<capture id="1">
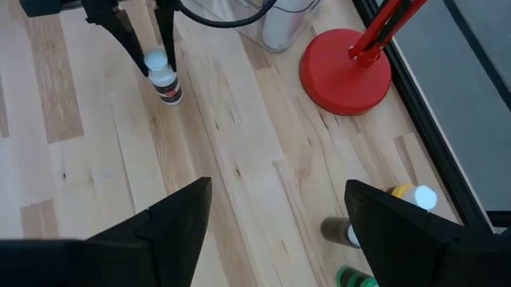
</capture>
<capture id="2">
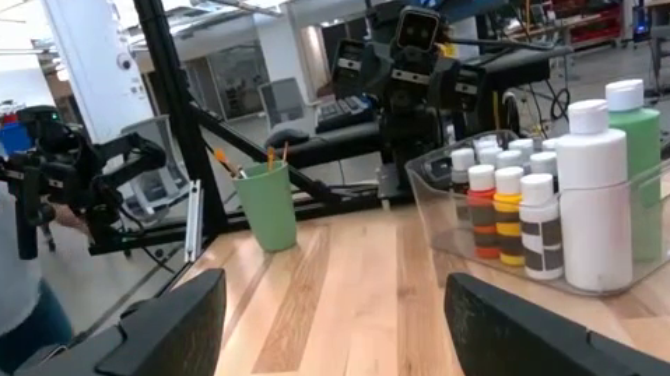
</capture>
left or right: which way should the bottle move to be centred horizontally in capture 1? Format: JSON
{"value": "right"}
